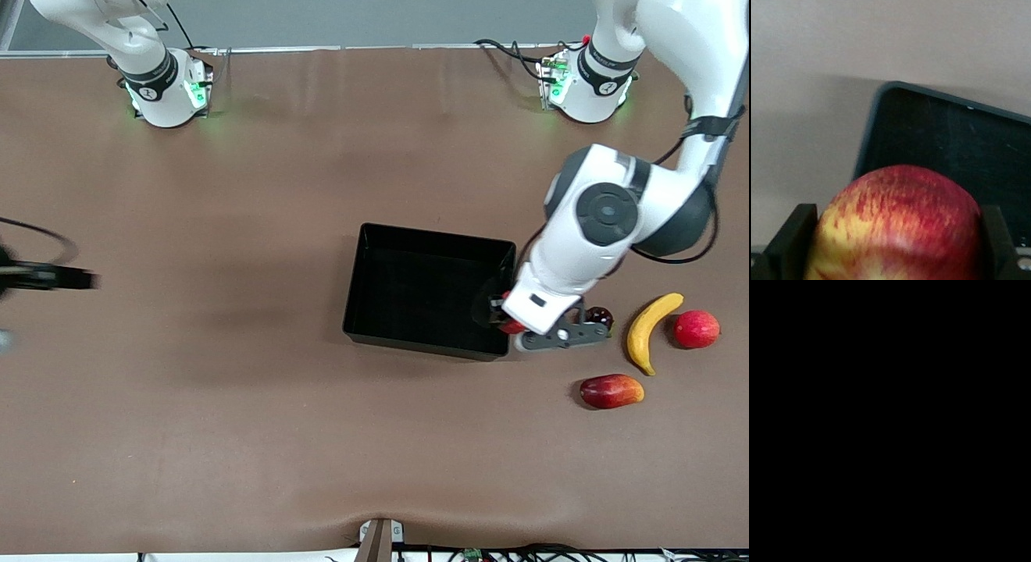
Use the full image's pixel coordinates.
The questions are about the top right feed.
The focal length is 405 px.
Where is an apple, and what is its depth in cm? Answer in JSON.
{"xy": [895, 248], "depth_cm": 12.9}
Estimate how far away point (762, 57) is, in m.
0.347
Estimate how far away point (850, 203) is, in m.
0.141
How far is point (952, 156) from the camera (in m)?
0.358
